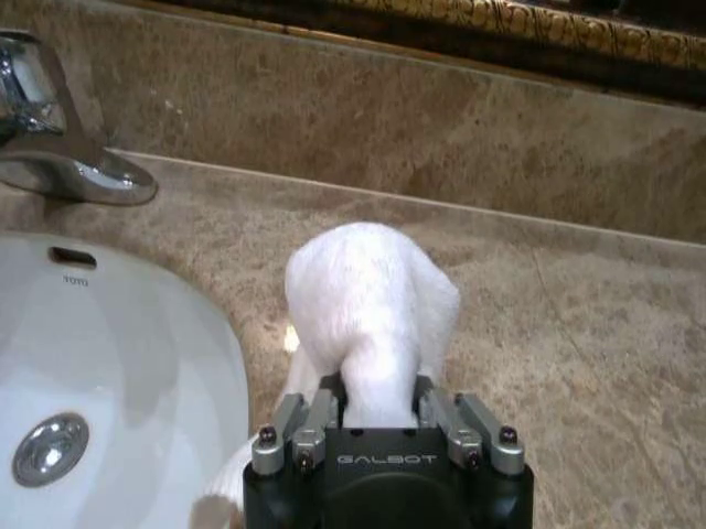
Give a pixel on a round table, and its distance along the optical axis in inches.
not in view
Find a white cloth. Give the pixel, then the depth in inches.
(373, 310), 7.3in
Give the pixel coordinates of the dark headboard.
can't see any dark headboard
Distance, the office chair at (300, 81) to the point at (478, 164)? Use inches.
not found
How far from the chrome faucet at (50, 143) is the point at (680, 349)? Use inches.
22.7
